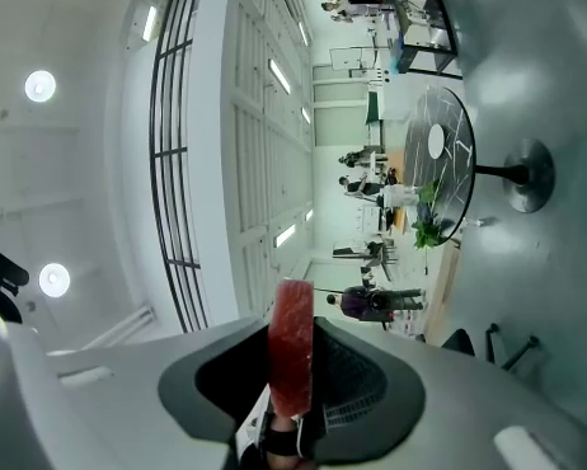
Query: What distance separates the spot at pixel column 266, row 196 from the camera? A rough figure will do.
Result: 363 cm
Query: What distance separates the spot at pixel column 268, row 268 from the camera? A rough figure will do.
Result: 396 cm
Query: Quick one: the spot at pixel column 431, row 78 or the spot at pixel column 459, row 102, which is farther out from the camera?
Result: the spot at pixel column 431, row 78
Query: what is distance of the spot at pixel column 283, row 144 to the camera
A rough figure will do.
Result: 446 cm
